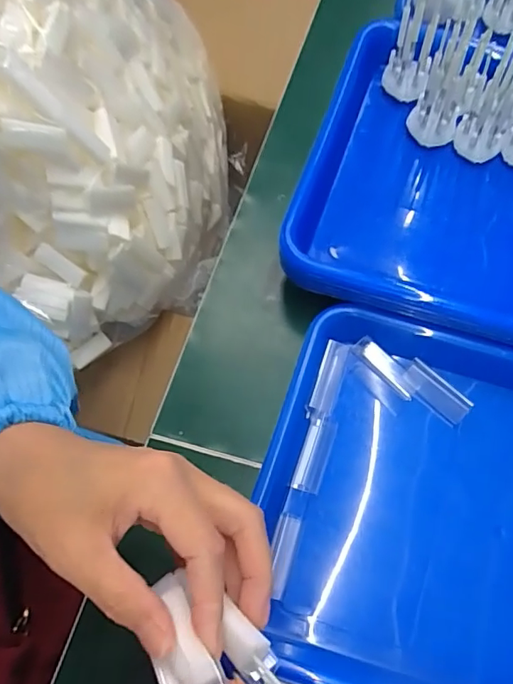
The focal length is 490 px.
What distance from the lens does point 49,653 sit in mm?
309

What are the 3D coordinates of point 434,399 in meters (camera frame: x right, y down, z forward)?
(0.130, 0.045, 0.345)

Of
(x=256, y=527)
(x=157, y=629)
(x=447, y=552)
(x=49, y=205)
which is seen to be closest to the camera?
(x=157, y=629)

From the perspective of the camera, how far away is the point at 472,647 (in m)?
0.267

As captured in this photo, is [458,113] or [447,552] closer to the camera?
[447,552]

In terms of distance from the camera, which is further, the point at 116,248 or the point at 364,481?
the point at 116,248

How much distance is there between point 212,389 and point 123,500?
18.8 cm

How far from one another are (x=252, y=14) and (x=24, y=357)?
0.768 meters

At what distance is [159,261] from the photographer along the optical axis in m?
0.555

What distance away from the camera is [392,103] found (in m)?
0.456

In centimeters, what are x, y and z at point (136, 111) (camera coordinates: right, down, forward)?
(-10.8, -20.5, 55.9)

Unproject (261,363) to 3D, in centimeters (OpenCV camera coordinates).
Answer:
(0.6, 2.3, 39.1)

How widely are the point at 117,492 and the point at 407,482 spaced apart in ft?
0.668

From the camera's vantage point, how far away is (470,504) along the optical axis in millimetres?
319

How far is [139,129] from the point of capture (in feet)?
1.818

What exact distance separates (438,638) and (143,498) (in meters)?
0.214

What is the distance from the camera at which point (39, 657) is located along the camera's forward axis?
1.003 ft

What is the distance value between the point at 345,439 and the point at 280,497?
0.062 metres

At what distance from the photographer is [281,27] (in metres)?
0.868

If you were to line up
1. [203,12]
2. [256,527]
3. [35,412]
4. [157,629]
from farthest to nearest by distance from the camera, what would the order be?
[203,12]
[35,412]
[256,527]
[157,629]

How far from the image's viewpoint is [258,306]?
0.408m

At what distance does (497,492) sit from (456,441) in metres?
0.048
